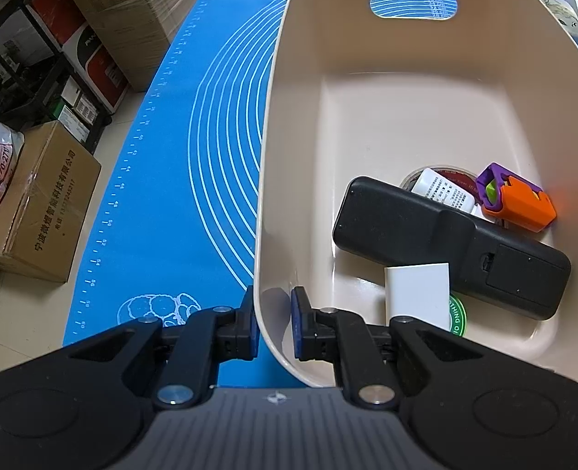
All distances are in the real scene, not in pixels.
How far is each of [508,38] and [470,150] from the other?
0.113m

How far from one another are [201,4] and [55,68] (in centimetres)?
63.5

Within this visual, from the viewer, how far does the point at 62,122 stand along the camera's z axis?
0.803 m

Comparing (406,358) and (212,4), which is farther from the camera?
(212,4)

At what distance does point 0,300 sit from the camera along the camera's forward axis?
810 millimetres

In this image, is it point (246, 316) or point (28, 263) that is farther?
point (28, 263)

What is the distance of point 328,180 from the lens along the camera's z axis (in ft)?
0.851

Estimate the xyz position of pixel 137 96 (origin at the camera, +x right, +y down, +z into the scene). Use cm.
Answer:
(-52.3, -47.4, 103.0)

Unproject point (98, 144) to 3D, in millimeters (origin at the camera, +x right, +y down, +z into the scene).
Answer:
(-631, -294, 976)

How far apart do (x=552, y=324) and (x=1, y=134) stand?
1.104 meters

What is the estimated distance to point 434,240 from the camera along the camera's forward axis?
0.189 metres

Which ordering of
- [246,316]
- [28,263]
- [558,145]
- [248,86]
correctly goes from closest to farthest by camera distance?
[246,316]
[558,145]
[248,86]
[28,263]

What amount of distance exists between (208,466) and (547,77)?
29.5cm

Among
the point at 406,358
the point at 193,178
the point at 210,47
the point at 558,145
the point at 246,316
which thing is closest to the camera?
the point at 406,358

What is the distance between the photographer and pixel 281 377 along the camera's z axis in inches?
8.34

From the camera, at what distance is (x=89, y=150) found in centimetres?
93.5

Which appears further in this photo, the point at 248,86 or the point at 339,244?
the point at 248,86

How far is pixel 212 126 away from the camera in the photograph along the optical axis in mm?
307

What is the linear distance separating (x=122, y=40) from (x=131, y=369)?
1065 millimetres

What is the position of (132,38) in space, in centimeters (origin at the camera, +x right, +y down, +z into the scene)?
(-45.4, -56.9, 80.3)

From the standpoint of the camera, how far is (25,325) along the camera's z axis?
76.0cm

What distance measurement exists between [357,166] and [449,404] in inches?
8.92

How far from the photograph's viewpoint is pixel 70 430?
0.145 ft
